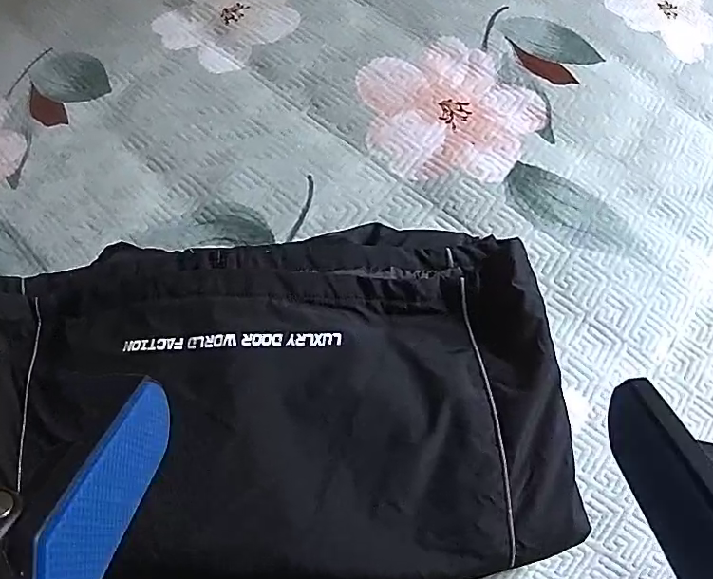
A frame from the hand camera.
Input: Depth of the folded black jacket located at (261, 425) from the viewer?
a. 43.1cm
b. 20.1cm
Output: a. 43.1cm
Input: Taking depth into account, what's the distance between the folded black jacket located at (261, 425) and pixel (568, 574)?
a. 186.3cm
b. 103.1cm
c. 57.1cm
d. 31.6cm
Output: d. 31.6cm
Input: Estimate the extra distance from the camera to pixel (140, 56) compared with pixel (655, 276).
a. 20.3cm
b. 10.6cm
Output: b. 10.6cm
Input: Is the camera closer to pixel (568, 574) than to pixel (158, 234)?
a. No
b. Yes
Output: b. Yes
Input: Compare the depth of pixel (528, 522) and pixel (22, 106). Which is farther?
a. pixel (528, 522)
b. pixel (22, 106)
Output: b. pixel (22, 106)
